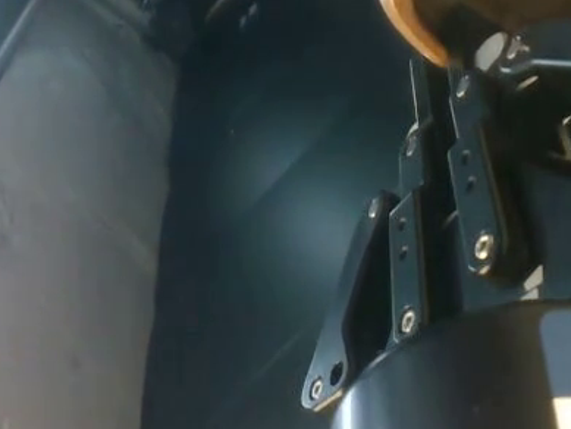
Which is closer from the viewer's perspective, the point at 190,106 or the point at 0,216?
the point at 0,216

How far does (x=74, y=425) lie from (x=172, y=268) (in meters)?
0.766

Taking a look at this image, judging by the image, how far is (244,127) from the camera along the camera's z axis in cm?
321.6

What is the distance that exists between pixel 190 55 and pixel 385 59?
1.699m

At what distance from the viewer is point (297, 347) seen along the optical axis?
215.2cm

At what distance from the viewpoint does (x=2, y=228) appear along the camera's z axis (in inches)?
100.07

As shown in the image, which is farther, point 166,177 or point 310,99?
point 166,177

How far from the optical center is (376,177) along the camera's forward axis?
2333 mm

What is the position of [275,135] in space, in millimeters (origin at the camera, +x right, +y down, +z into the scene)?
(-35, -262, 2971)

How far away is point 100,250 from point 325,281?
2.888 feet

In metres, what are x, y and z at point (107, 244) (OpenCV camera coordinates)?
(-0.552, 0.092, 2.852)

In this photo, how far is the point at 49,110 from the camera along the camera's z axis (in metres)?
3.133

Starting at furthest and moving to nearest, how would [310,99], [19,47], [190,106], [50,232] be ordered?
[190,106] > [19,47] > [310,99] > [50,232]

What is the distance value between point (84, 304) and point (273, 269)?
0.551m

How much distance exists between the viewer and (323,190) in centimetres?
250.7

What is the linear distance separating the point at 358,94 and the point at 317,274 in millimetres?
667

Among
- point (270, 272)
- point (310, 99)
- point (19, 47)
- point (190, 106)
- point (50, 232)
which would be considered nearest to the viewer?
point (270, 272)

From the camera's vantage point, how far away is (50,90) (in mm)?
3240

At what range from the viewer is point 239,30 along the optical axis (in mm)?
3887

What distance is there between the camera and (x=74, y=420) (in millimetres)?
2251

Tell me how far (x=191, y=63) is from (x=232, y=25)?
0.260 metres

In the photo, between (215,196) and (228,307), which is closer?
(228,307)

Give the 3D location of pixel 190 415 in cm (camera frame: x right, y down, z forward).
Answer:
(-23.8, 50.5, 231.3)
